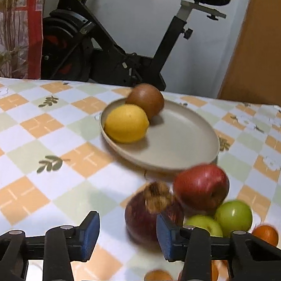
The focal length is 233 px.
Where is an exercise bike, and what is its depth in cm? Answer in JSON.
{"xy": [106, 40], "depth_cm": 100.4}
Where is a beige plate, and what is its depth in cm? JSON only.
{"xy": [181, 151], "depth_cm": 35.4}
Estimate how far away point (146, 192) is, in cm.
21.7
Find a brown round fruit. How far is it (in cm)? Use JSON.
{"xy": [145, 98], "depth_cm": 36.7}
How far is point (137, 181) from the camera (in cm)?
30.0
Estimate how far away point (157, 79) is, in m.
1.070
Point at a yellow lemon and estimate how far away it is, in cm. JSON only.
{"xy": [127, 123], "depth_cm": 31.1}
